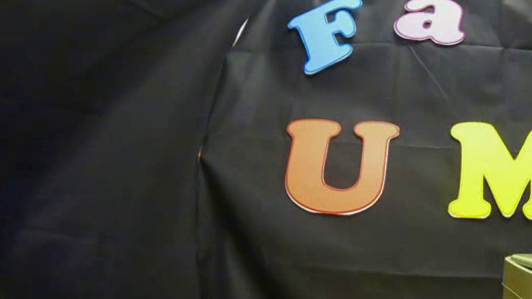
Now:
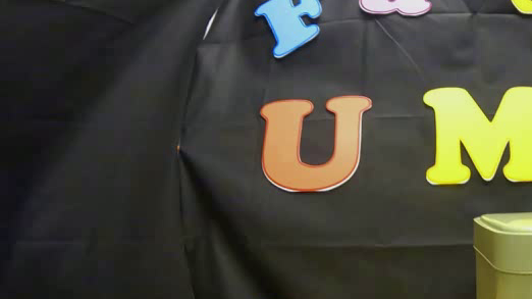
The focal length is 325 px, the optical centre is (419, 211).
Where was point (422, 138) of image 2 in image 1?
[447, 170]
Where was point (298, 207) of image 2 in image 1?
[318, 228]
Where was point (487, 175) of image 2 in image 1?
[507, 211]
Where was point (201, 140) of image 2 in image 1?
[223, 150]
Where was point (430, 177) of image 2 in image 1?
[452, 209]
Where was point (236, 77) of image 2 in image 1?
[264, 89]
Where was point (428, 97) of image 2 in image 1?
[455, 130]
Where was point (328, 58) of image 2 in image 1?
[359, 81]
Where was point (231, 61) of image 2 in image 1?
[260, 72]
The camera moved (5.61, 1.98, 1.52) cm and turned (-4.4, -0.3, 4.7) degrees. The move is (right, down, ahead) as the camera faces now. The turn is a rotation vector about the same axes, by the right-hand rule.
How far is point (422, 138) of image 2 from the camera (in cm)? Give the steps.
Same point in image 1: (447, 170)
Lens distortion: too large to triangulate
Depth ≈ 79.7 cm
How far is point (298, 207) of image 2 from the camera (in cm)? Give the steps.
Same point in image 1: (318, 228)
Lens distortion: too large to triangulate
Depth ≈ 76.2 cm
